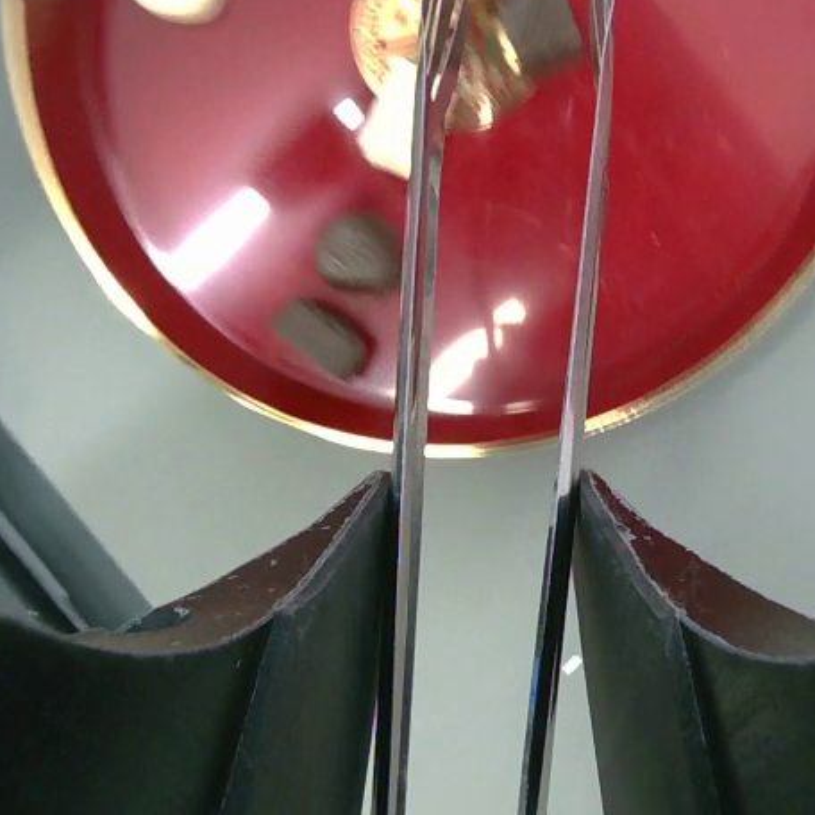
hand lateral shift for the round red plate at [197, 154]: Left by 4.3 inches.
the round red plate distance to camera: 10.3 inches.
